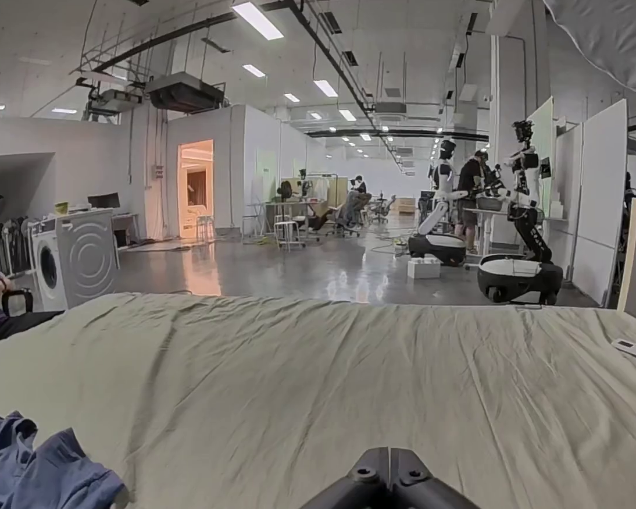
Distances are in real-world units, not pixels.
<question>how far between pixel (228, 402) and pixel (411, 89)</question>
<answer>27.0 feet</answer>
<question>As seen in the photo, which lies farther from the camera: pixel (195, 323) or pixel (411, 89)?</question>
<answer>Pixel (411, 89)</answer>
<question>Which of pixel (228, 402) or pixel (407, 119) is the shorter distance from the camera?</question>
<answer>Pixel (228, 402)</answer>
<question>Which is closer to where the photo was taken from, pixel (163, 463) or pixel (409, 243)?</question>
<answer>Pixel (163, 463)</answer>
